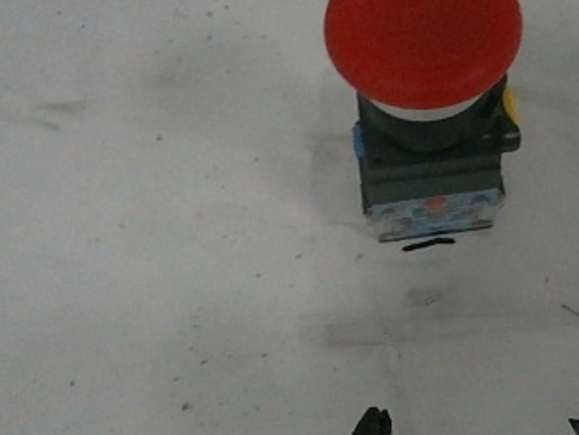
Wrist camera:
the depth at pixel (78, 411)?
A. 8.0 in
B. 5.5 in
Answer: A.
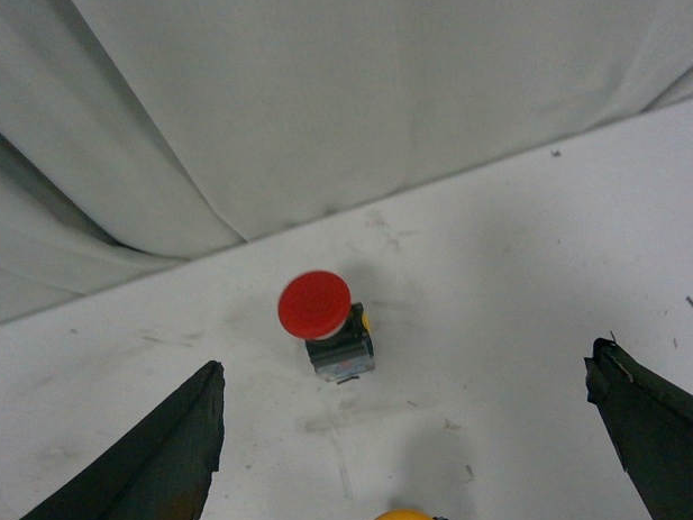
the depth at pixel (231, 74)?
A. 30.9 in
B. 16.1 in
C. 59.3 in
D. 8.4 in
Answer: D.
